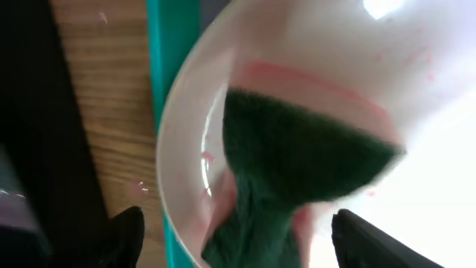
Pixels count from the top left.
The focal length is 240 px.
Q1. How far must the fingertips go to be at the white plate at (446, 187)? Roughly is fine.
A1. Around 9 cm

